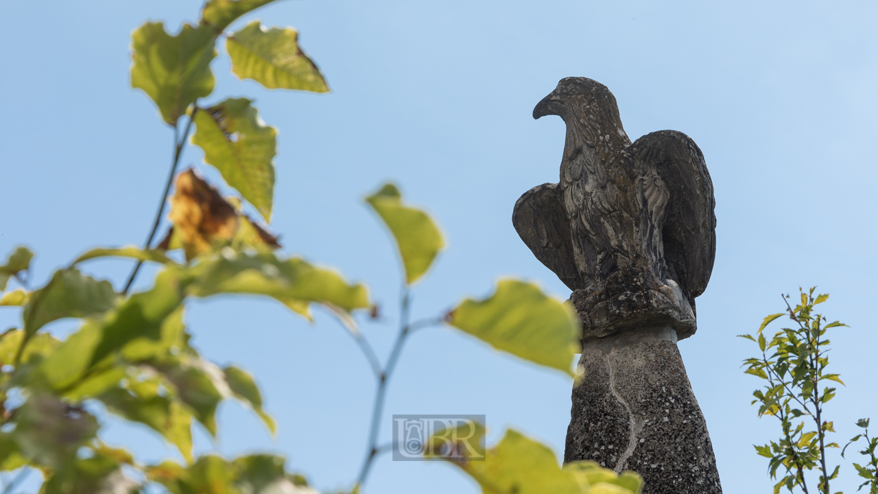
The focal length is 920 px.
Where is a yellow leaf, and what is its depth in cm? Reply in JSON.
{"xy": [523, 324], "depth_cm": 43.8}
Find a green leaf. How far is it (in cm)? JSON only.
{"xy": [275, 280], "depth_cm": 41.1}
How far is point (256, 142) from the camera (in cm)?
55.2
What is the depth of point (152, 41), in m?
0.504
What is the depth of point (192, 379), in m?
0.430
